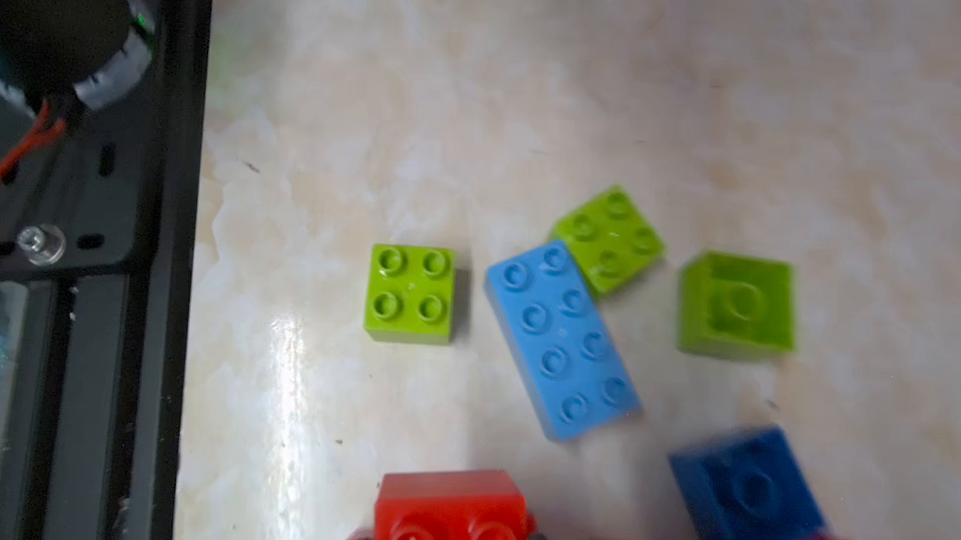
To help someone find the green brick seen at (x=411, y=282), should I tell them to look right of the blue brick seen at (x=570, y=366) in the image? No.
If a robot used the blue brick seen at (x=570, y=366)'s position as its estimate of where the green brick seen at (x=411, y=282) is, which way would that estimate be off in the image, left or right? Right.
If this photo were flipped upside down, would the red square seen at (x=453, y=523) appear above the blue brick seen at (x=570, y=366)? Yes.
If a function returns true when its first argument is farther from the camera, does `check(the blue brick seen at (x=570, y=366), the red square)` return true? Yes.
